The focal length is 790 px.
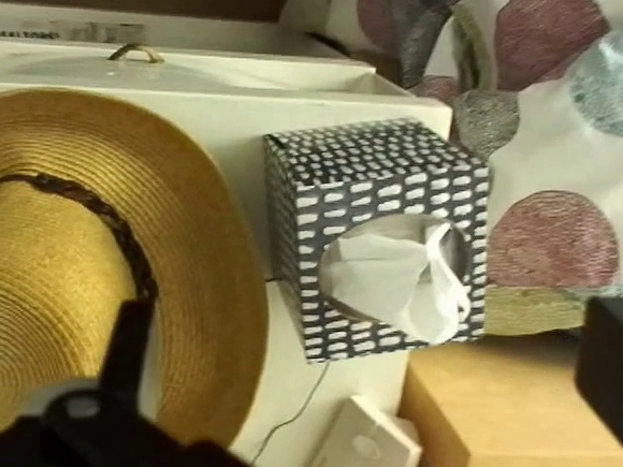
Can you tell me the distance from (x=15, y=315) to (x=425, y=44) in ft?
1.854

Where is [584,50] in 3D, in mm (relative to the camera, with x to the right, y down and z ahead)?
(234, -159, 714)

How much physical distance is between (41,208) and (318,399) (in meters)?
0.286

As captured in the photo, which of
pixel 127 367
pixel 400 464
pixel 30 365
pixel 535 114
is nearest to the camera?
pixel 127 367

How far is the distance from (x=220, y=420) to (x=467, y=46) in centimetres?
46.2

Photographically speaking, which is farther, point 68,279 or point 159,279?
point 159,279

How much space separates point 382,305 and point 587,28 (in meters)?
0.422

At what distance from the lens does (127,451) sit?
0.335 feet

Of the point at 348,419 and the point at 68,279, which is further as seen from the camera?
the point at 348,419

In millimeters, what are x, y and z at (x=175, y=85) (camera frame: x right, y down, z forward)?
(-101, -110, 575)

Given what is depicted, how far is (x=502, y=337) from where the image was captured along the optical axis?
2.393ft

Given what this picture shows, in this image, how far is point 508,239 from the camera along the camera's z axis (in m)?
0.677

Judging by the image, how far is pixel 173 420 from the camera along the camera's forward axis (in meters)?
0.529

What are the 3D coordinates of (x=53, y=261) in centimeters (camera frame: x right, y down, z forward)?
(-14.1, 1.5, 41.7)

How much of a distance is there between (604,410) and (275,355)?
464 mm

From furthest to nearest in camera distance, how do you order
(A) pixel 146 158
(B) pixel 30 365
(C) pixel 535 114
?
(C) pixel 535 114
(A) pixel 146 158
(B) pixel 30 365

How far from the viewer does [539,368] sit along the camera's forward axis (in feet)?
2.279

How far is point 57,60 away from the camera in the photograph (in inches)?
25.45

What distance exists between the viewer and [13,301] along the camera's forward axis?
0.405 metres

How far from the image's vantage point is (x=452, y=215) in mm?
450

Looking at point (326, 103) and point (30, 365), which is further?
point (326, 103)

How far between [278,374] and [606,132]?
1.079 feet

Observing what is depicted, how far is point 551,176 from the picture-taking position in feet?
2.202
